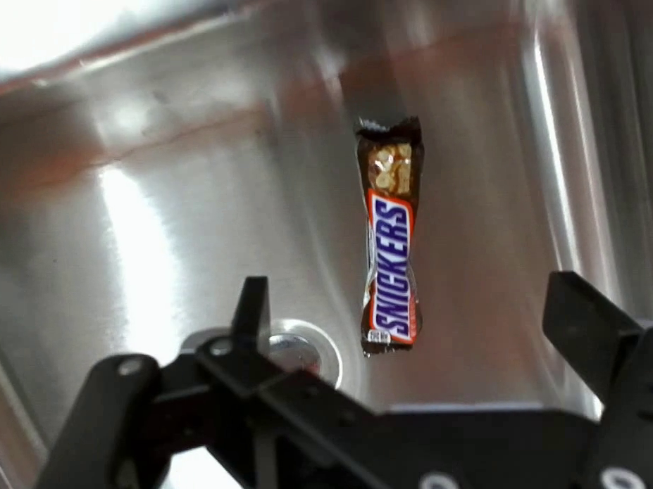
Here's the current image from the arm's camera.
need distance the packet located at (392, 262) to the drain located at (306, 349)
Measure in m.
roughly 0.084 m

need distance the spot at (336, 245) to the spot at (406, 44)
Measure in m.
roughly 0.112 m

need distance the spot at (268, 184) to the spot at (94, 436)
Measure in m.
roughly 0.205 m

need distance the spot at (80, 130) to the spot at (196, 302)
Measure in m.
roughly 0.114 m

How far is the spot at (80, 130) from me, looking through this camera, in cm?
roughly 26.7 cm

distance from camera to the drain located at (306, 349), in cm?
roughly 31.4 cm

